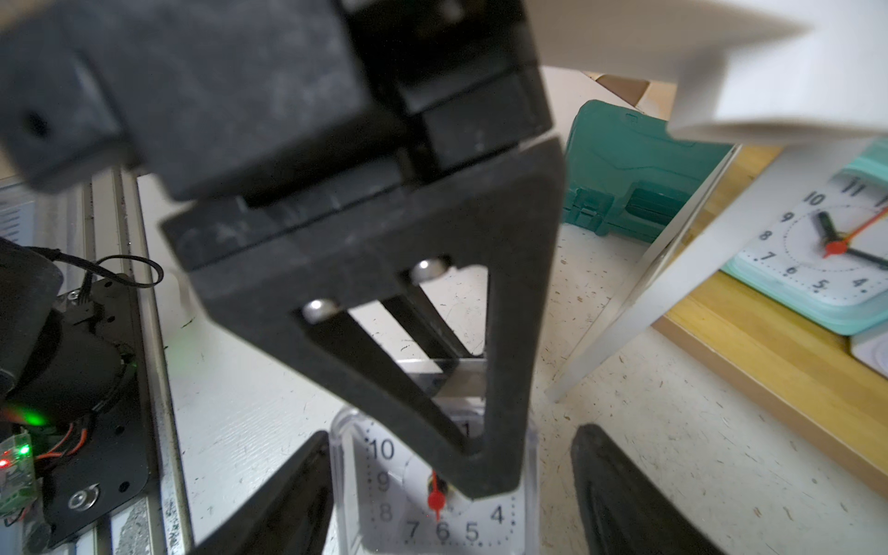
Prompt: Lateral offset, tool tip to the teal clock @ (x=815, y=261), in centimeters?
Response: right 14.3

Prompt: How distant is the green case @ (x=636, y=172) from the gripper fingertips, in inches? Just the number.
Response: 14.7

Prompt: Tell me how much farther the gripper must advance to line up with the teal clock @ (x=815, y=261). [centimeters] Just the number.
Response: 5.0

